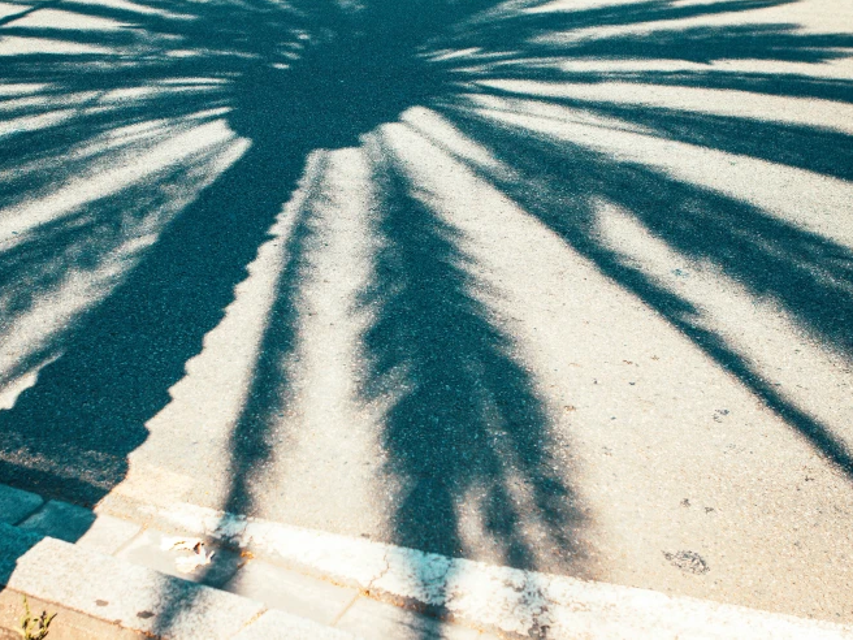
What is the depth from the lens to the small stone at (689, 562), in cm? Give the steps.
Opposite edges: (664, 557), (708, 565)
Actual size across the view ≈ 14.8 cm
Apparent size = sqrt((708 - 664)^2 + (565 - 557)^2) = 45 px
Focal length ≈ 860 px
Distance from the camera = focal length * actual size / apparent size = 860 * 14.8 / 45 = 282.8 cm
